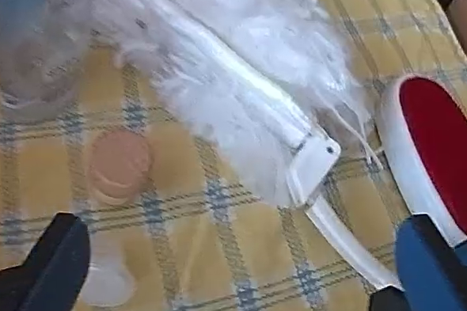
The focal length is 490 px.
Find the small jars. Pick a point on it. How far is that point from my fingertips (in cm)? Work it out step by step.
Where the fingertips would meet: pixel (240, 221), depth ≈ 13.1 cm
Small jars: pixel (119, 170), depth ≈ 17.0 cm
Forward = object depth − fingertip depth = 17.0 − 13.1 = 3.9 cm
Right of the fingertips ≈ -4.3 cm
Down from the fingertips ≈ -0.8 cm
Distance = √(forward² + right² + down²) = √(3.9² + (-4.3)² + (-0.8)²) = 5.9 cm
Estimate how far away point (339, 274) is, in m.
0.20
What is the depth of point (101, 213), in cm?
18.8
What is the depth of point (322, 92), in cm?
20.1
